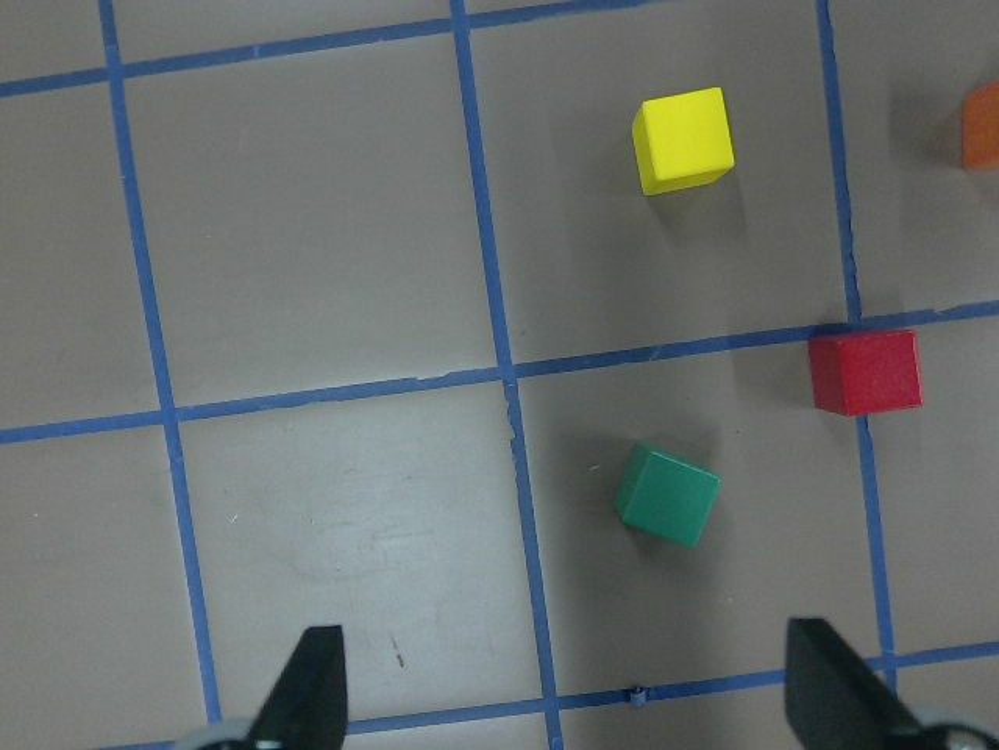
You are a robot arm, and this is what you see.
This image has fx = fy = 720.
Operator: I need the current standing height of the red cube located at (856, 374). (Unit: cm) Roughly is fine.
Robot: Its top is 5 centimetres up.
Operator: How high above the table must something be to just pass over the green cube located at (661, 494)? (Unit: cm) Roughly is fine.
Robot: Its top is 5 centimetres up.
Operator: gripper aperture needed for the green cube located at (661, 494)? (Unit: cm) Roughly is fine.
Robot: I'd put it at 6 centimetres.
